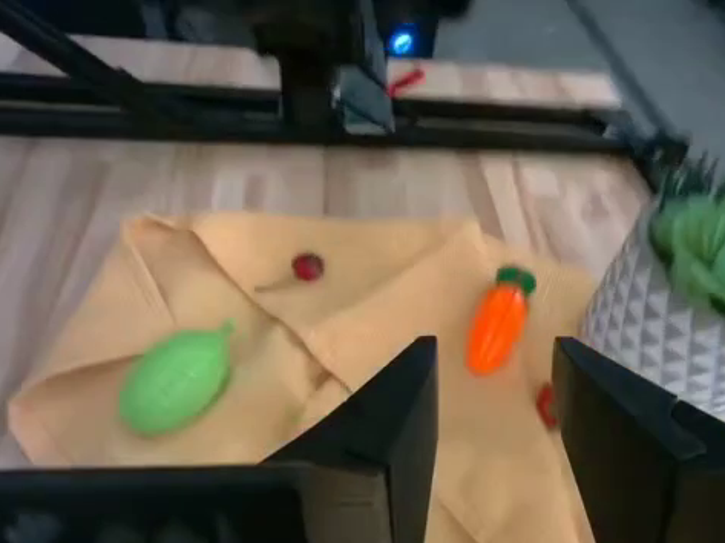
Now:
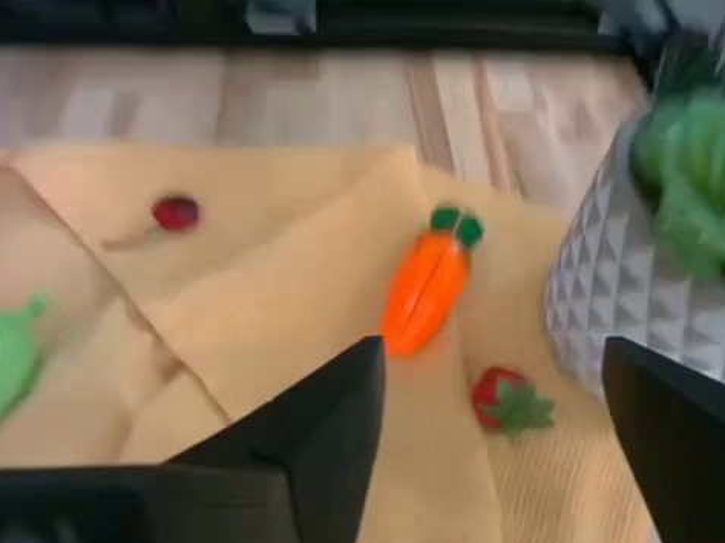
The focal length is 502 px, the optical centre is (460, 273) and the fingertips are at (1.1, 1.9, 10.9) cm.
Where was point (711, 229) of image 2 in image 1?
[704, 277]
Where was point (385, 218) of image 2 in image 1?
[462, 273]
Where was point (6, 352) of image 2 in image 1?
[218, 359]
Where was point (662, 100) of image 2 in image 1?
[667, 199]
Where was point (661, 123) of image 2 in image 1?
[669, 215]
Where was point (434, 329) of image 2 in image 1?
[506, 354]
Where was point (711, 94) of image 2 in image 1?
[699, 197]
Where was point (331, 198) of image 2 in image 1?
[420, 258]
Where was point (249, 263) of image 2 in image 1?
[367, 303]
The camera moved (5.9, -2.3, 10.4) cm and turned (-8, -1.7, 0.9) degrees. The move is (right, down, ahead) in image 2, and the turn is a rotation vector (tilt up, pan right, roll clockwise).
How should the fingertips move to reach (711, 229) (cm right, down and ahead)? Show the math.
Match in image 1: (704, 277)
Lens distortion: small, but the parallax is too slight for a reliable depth
Estimated depth ≈ 17.0 cm
Right of the camera = (x − centre x) × depth ÷ focal length = (711 − 460) × 17.0 ÷ 502 = 8.5 cm
Down from the camera = (y − centre y) × depth ÷ focal length = (229 − 273) × 17.0 ÷ 502 = -1.5 cm
From the fingertips = (right, down, depth) − fingertips = (8.5, -1.5, 17.0) − (1.1, 1.9, 10.9) = (7.4, -3.4, 6.1) cm
Would closing now pinch that exact spot? no
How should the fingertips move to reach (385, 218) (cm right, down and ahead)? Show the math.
Match in image 1: (462, 273)
Lens distortion: small
With the camera's turn undone = (462, 273) rotated by (8, 1.7, -0.9) degrees = (476, 202)
Disparity in x = 476 − 385 = 91 px
Pixels from centre = 476 − 460 = 16 px
Depth = (focal length × move right − pixels from centre × move ahead) ÷ disparity = (502 × 5.9 − 16 × 10.4) ÷ 91 = (2961.8 − 166.4) ÷ 91 = 2795.4 ÷ 91 = 30.7 cm
Right of the camera = (x − centre x) × depth ÷ focal length = (385 − 460) × 30.7 ÷ 502 = -4.6 cm
Down from the camera = (y − centre y) × depth ÷ focal length = (218 − 273) × 30.7 ÷ 502 = -3.4 cm
From the fingertips = (right, down, depth) − fingertips = (-4.6, -3.4, 30.7) − (1.1, 1.9, 10.9) = (-5.7, -5.3, 19.8) cm
Would closing now pinch that exact spot? no
